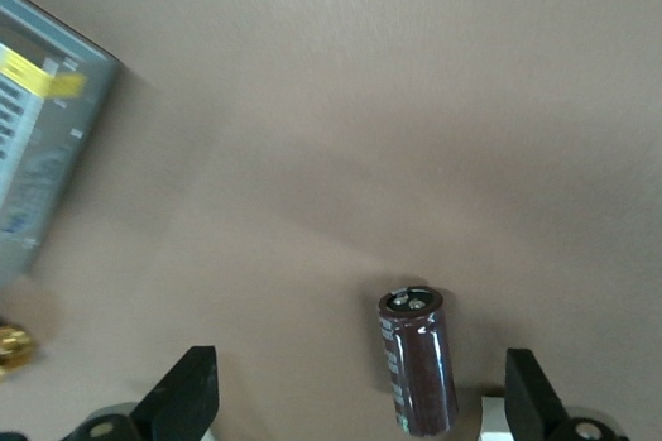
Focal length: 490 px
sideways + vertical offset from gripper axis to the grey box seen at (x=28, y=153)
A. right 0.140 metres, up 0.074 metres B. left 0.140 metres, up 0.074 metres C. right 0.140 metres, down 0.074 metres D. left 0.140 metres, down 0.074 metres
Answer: B. left 0.140 metres, up 0.074 metres
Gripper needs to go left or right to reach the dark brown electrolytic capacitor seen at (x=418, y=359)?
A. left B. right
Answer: B. right
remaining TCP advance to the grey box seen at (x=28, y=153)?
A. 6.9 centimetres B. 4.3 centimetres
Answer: B. 4.3 centimetres
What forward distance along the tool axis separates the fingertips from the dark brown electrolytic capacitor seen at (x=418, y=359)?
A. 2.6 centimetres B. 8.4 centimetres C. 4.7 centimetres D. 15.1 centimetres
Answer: C. 4.7 centimetres
